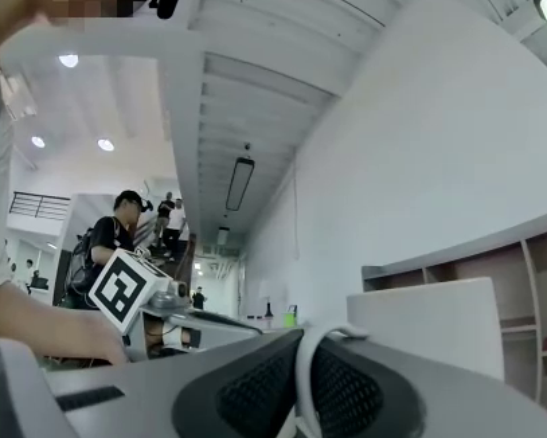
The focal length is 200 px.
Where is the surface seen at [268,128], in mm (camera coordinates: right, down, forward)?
(-78, -988, 2148)

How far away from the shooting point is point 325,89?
148.2 centimetres

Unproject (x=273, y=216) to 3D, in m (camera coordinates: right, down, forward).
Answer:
(-0.003, -0.030, 2.946)

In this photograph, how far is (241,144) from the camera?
2.400m

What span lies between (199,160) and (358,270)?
2.450 m

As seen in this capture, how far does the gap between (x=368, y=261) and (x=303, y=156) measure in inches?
60.57

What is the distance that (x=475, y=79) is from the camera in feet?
1.525

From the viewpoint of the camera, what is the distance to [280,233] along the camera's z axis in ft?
8.282

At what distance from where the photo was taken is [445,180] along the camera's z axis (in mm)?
599

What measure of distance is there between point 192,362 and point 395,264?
0.918m

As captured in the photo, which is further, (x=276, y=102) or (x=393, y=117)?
(x=276, y=102)

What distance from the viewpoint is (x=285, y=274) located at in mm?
2137

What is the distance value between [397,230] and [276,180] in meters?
2.362

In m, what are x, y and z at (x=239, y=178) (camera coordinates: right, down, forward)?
(-0.399, -0.482, 2.402)

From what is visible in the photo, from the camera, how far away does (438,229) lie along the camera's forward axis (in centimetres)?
60.4

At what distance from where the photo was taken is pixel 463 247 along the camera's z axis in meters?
0.488

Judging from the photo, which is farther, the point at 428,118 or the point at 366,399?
the point at 428,118

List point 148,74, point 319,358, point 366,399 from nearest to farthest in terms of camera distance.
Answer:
point 366,399 → point 319,358 → point 148,74

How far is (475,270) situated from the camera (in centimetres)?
44.1

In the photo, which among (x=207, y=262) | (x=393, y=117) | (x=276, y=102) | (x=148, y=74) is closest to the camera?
(x=393, y=117)

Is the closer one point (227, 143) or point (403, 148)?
point (403, 148)

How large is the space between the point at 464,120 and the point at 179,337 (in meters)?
1.011

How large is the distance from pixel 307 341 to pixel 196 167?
2860mm
